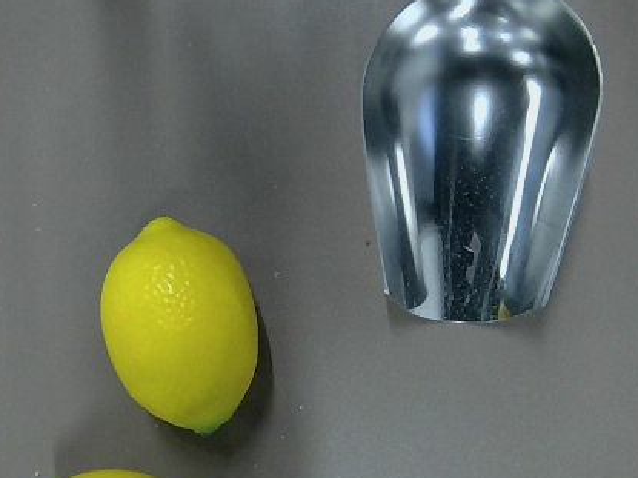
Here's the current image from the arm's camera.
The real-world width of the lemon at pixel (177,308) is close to 6.9 centimeters.
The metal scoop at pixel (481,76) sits 29.1 centimeters from the camera.
